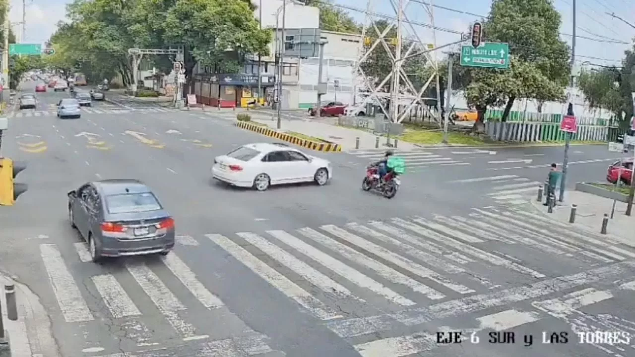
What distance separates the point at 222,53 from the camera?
67125 millimetres

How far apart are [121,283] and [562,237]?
38.9 feet

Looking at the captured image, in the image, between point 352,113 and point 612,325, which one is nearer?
point 612,325

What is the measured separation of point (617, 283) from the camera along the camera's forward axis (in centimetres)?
1398

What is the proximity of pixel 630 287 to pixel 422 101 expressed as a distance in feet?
133

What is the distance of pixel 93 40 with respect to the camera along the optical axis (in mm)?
79062

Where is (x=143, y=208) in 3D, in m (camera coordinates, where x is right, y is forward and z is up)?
(-3.51, 13.59, -0.60)

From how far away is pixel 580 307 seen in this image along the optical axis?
39.8ft

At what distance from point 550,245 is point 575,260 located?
138 cm

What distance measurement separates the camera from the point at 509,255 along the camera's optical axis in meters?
15.7

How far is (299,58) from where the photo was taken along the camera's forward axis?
7031 cm

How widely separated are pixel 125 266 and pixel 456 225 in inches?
368

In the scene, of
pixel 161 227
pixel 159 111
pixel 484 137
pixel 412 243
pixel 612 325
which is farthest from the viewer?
pixel 159 111

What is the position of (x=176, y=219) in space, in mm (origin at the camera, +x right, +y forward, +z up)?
(-3645, 17500, -1074)

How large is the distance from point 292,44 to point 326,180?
43.2 metres

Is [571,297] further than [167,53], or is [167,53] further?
[167,53]

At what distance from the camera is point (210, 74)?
73.1 m

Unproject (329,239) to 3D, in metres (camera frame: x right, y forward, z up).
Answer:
(0.28, 16.19, -1.47)

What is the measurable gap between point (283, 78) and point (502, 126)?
32.7 m

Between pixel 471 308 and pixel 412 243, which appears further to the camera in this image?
pixel 412 243

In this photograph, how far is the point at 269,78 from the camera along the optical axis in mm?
73938

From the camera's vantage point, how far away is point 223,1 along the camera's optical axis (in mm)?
67750

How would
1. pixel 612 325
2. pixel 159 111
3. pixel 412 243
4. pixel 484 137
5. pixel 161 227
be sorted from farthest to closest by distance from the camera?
pixel 159 111
pixel 484 137
pixel 412 243
pixel 161 227
pixel 612 325
